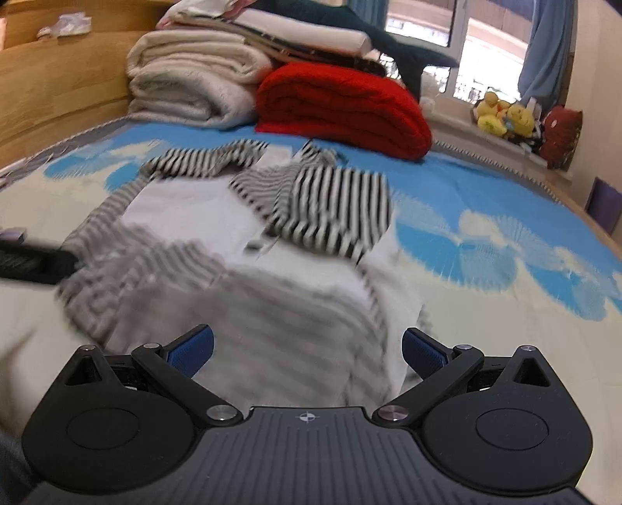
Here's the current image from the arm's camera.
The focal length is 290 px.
Q1. Give the 3D distance separating the spot at x=132, y=234 and the spot at x=460, y=222.
A1. 0.591 meters.

Q2. need distance the spot at x=209, y=234 to the spot at x=434, y=176
A2. 0.682 meters.

Q3. Give me the direct distance from the spot at x=249, y=133 to the spot at x=137, y=251.
A3. 0.703 meters.

Q4. Which of these two is further from the camera: the spot at x=137, y=251, the spot at x=249, y=133?
A4. The spot at x=249, y=133.

Q5. Please report the distance between the lens and the spot at x=434, y=176.
A5. 0.782 meters.

Q6. What's the depth of the spot at x=460, y=222 in this frame?
A6. 0.554 meters.

Q7. closer to camera: the spot at x=209, y=234 or the spot at x=132, y=234?
A7. The spot at x=132, y=234.

Q8. Along the viewing direction, how far away is the spot at x=288, y=180?
A8. 0.459 meters.

